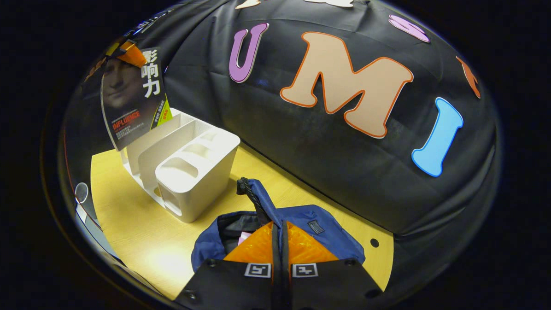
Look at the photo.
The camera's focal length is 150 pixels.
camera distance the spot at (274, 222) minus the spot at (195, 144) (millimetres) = -211
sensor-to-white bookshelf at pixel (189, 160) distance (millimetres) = 295
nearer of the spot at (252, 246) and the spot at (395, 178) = spot at (252, 246)
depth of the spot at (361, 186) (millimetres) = 474
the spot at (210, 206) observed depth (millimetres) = 368
